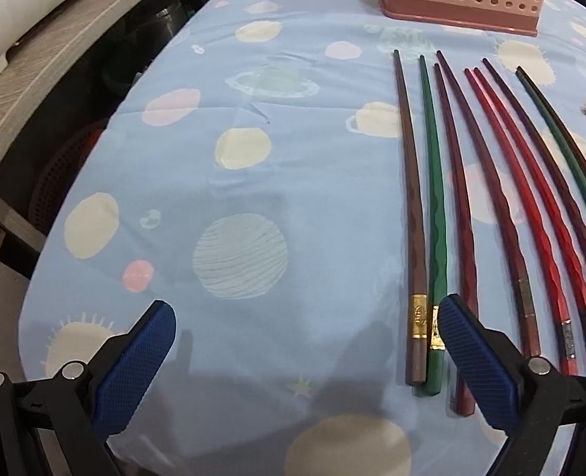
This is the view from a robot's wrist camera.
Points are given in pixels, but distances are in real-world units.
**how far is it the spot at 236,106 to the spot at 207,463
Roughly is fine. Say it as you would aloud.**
Eight inches.

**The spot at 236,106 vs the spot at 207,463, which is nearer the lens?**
The spot at 207,463.

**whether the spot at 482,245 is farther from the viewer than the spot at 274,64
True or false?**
False.

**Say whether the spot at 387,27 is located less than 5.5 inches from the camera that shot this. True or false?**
False.

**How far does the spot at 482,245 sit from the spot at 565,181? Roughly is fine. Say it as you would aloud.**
Three inches.

